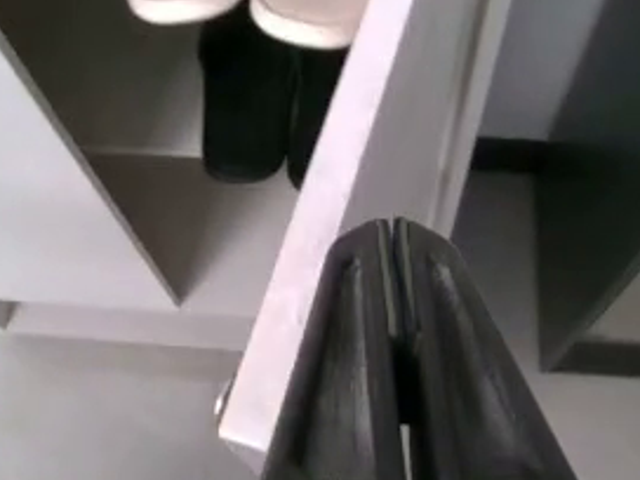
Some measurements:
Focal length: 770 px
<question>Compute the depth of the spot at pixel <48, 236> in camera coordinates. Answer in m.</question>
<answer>0.769 metres</answer>
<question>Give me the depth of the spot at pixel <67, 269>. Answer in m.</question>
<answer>0.855 metres</answer>
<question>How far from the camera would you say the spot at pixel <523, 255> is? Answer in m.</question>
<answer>1.158 metres</answer>
